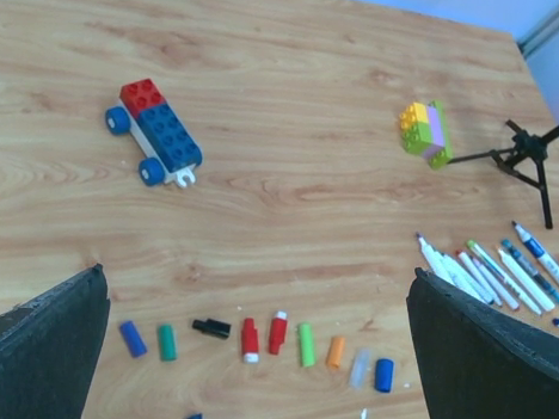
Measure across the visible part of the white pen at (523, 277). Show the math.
Real size ~ 10.0 cm
Endpoints: (498, 250), (552, 309)
Size in pixels = sqrt((552 - 498)**2 + (309 - 250)**2) = 80 px
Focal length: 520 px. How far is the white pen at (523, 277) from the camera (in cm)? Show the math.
Depth = focal length * real size / size in pixels = 520 * 10.0 / 80 = 65.0 cm
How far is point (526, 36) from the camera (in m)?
0.978
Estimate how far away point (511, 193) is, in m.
0.742
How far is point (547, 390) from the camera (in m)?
0.077
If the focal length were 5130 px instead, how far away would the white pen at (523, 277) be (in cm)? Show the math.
Depth = focal length * real size / size in pixels = 5130 * 10.0 / 80 = 641.2 cm
